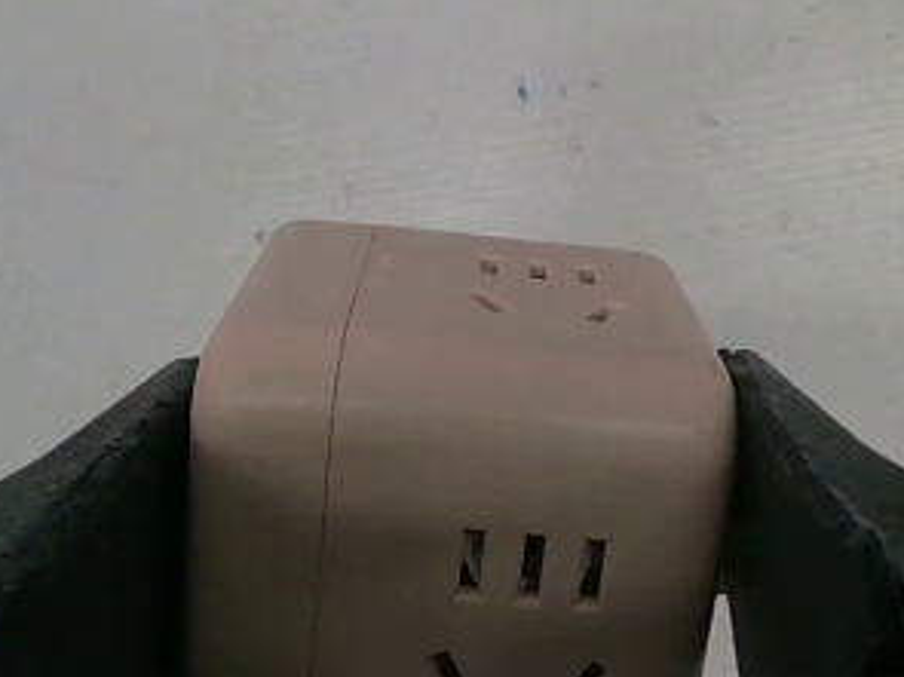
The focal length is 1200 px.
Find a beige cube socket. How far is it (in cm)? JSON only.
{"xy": [467, 439], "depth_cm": 12.0}
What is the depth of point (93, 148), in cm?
32.0
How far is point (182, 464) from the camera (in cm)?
12.5
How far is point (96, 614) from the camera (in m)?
0.100
